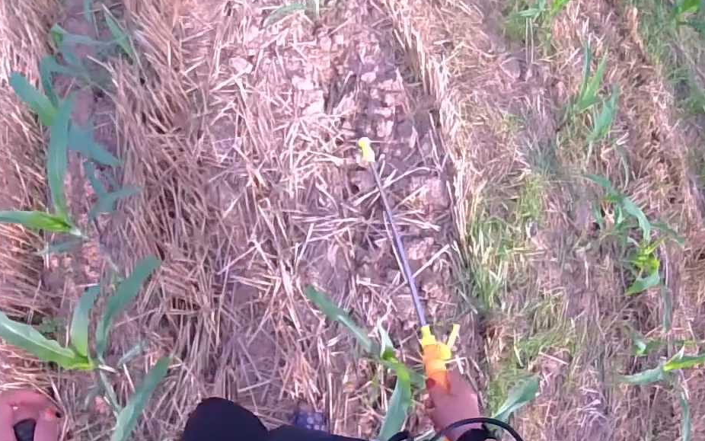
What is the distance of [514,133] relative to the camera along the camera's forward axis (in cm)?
139.8

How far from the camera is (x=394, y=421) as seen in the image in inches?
31.67

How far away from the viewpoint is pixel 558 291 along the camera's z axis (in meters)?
1.29

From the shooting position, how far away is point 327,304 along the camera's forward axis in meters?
1.00

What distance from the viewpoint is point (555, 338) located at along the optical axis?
4.081 feet

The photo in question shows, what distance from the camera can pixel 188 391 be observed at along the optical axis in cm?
108.9

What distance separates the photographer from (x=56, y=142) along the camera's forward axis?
0.84 m

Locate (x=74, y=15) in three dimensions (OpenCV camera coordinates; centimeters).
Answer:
(-94.4, -77.8, 134.9)

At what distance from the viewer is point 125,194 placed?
113.7 cm

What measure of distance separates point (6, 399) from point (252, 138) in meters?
1.09

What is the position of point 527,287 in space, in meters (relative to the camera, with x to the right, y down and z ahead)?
(0.513, 0.180, 1.292)

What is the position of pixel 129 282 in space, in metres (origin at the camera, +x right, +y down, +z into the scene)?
(-0.476, 0.125, 0.918)

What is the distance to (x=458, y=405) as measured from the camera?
55.8cm
